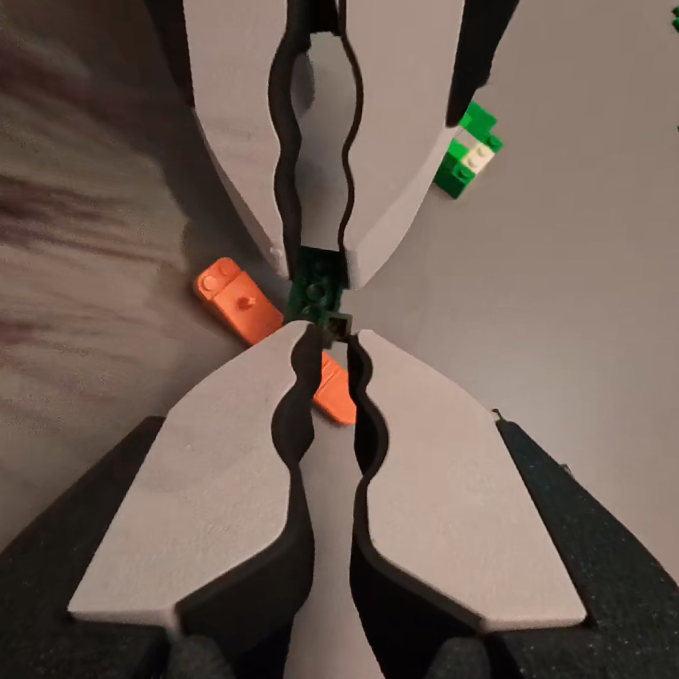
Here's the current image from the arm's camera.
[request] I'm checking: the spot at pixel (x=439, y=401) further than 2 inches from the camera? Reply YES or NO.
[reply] YES
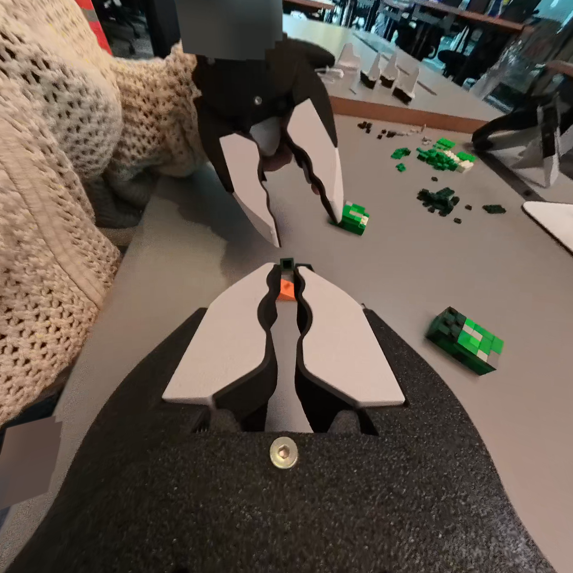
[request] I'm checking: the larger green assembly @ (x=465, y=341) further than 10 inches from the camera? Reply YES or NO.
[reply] NO
